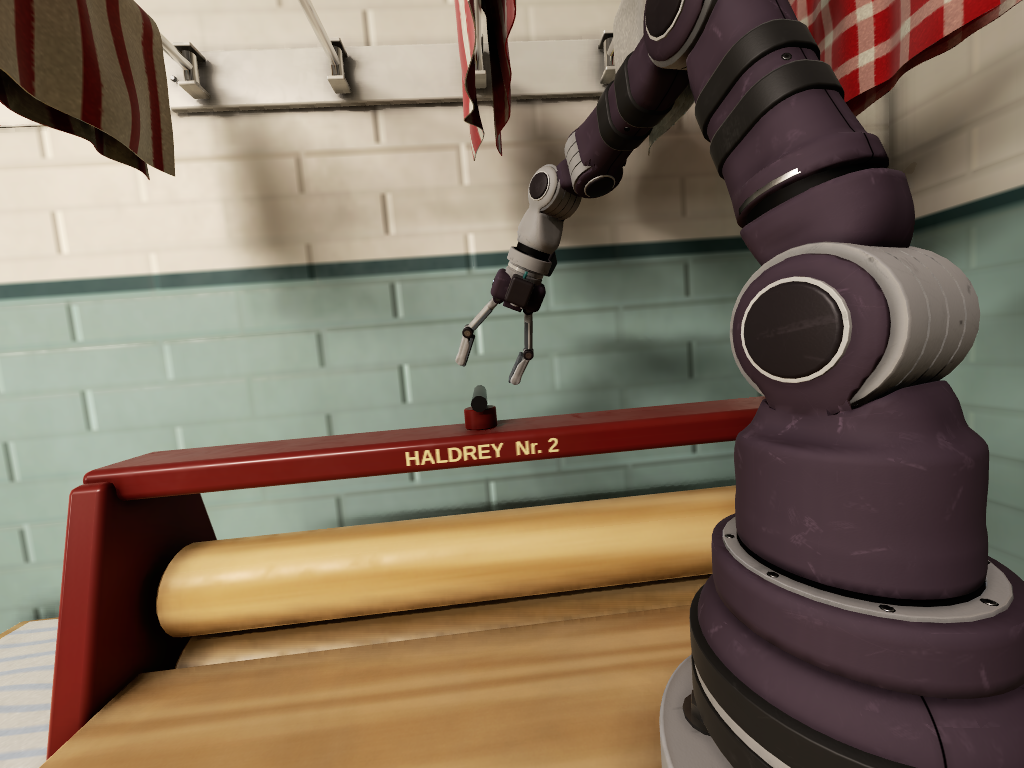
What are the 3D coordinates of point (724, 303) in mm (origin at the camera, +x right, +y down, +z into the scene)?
(356, -135, 685)

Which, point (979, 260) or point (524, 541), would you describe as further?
point (979, 260)

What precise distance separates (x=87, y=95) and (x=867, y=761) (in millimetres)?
701

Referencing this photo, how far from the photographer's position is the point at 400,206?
635mm

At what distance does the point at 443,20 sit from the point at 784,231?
0.697 meters

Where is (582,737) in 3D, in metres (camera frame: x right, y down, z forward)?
(0.046, 0.230, 0.266)

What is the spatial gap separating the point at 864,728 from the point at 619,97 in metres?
0.350

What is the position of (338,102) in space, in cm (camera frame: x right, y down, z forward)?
(-25.8, -41.9, 60.8)

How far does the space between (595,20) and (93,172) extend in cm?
78.9

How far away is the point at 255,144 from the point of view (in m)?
0.614

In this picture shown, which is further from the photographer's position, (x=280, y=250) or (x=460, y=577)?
(x=280, y=250)

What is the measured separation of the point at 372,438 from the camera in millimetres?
395

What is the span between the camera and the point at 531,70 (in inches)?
24.51

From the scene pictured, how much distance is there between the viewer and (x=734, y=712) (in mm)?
172

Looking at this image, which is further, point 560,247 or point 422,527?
point 560,247

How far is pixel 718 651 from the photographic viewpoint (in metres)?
0.186

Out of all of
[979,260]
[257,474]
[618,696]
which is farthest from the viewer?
[979,260]

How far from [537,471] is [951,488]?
1.849ft

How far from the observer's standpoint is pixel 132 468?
1.158 ft

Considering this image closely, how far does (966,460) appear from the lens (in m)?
0.142

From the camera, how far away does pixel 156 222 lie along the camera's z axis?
2.008 feet

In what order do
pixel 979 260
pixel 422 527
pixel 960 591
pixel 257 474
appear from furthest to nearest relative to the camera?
pixel 979 260 > pixel 422 527 > pixel 257 474 > pixel 960 591

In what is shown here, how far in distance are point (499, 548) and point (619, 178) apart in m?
0.350
